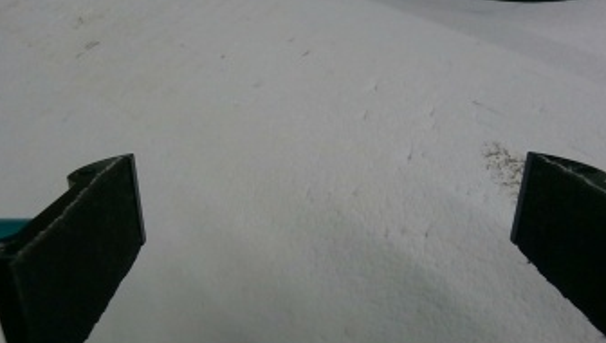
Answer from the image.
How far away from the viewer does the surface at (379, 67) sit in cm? 19 centimeters
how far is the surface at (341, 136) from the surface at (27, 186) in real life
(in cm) 13 centimeters
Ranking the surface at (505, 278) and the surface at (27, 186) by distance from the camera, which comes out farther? the surface at (27, 186)
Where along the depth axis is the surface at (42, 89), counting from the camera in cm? 20 centimeters
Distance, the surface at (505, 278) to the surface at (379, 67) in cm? 11 centimeters
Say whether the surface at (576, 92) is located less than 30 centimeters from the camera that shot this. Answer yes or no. yes
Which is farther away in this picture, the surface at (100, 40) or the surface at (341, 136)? the surface at (100, 40)
